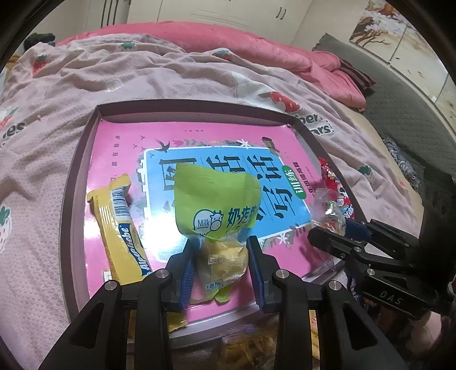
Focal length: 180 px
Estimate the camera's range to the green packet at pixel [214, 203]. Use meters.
About 0.087 m.

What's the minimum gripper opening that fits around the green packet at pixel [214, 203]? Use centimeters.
About 3.5 cm.

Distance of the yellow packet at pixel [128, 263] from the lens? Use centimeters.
About 8.8 cm.

